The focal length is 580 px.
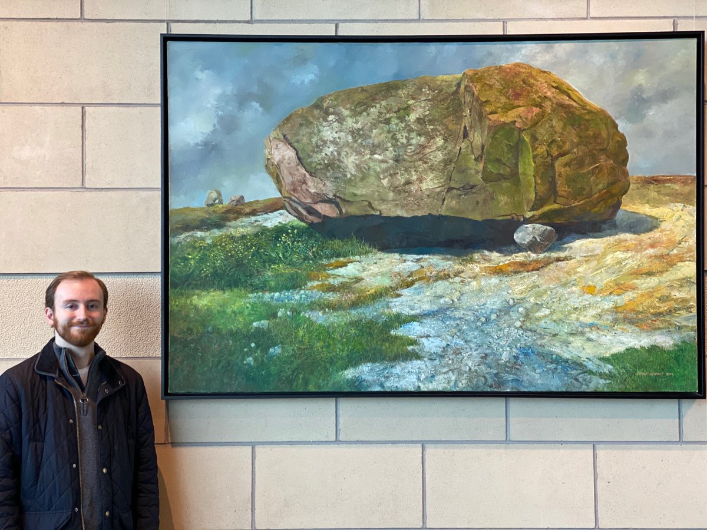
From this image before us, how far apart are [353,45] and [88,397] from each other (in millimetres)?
1492

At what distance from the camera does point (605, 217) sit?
6.79ft

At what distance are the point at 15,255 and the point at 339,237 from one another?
45.8 inches

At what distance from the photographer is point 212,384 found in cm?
204

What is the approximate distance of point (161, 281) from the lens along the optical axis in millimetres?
2035

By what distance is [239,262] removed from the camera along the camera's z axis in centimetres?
206

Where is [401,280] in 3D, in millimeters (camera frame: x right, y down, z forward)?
(171, 56, 2057)

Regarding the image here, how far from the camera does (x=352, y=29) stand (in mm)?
2102

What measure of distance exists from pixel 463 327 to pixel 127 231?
126 cm

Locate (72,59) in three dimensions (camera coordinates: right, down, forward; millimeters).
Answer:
(-1019, -747, 2090)

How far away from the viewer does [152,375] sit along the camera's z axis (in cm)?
207

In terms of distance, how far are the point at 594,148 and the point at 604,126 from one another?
0.29ft

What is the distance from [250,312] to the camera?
6.73 ft

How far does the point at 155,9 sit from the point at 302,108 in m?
0.65

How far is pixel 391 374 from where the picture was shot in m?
2.04

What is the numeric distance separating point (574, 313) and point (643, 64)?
933 mm

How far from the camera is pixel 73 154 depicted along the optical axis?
6.83ft

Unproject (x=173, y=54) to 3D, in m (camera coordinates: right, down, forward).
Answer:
(-0.65, -0.76, 2.07)
